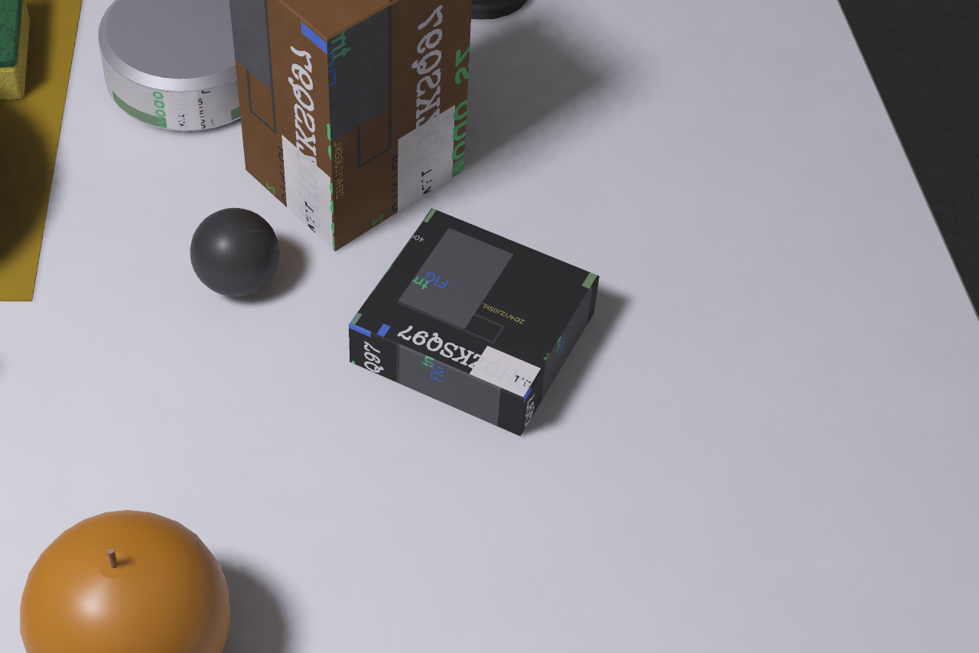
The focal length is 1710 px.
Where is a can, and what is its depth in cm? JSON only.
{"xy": [171, 62], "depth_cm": 82.0}
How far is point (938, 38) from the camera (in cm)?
210.2
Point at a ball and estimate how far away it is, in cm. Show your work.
Pixel: (234, 251)
Endpoints: (190, 252), (278, 252)
Apparent size = 278 - 190 = 88 px
True size ~ 3.9 cm
Depth = focal length * true size / apparent size = 1710 * 3.9 / 88 = 75.8 cm
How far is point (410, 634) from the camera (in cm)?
67.6
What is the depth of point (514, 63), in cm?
88.0
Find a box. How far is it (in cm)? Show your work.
Pixel: (473, 320)
Endpoints: (381, 278), (566, 359)
Apparent size = sqrt((566 - 381)**2 + (359 - 278)**2) = 202 px
True size ~ 8.8 cm
Depth = focal length * true size / apparent size = 1710 * 8.8 / 202 = 74.5 cm
